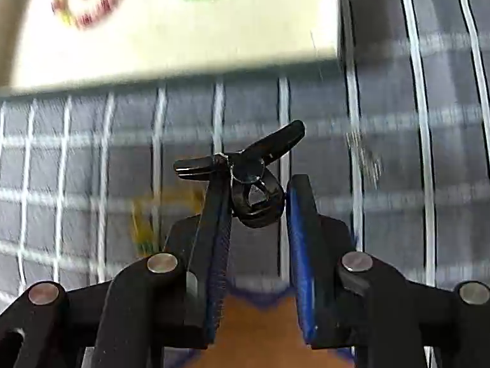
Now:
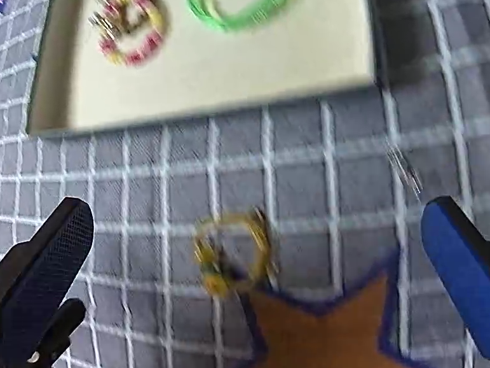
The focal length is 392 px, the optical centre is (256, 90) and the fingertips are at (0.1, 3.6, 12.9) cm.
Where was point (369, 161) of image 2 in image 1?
[327, 143]
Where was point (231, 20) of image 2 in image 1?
out of view
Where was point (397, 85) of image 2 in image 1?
[362, 67]
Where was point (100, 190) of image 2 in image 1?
[37, 157]
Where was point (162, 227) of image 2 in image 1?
[99, 201]
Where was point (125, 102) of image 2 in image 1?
[71, 64]
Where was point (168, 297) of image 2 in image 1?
[101, 277]
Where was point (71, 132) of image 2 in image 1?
[12, 93]
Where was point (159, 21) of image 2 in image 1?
out of view
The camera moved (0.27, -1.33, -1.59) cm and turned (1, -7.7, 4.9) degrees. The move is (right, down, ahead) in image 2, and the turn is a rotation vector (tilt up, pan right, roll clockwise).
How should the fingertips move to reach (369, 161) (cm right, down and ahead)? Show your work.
In image 1: (327, 143)
Lens distortion: too large to triangulate
Depth by eye ≈ 21.9 cm
Right of the camera ≈ 6.6 cm
Down from the camera ≈ 4.1 cm
Offset = (right, down, depth) - fingertips = (6.6, 4.1, 21.9) - (0.1, 3.6, 12.9) = (6.5, 0.5, 9.0) cm
Is that point where the fingertips would close? no
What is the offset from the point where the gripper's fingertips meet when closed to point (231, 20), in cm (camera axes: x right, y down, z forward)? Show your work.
In image 1: out of view, so can't triangulate
Depth by eye ≈ 27.4 cm
Right of the camera = (x - centre x) · depth / focal length = (231 - 256) · 27.4 / 392 = -1.7 cm
Down from the camera = (y - centre y) · depth / focal length = (20 - 90) · 27.4 / 392 = -4.9 cm
Offset = (right, down, depth) - fingertips = (-1.7, -4.9, 27.4) - (0.1, 3.6, 12.9) = (-1.8, -8.5, 14.5) cm
Is that point where the fingertips would close? no
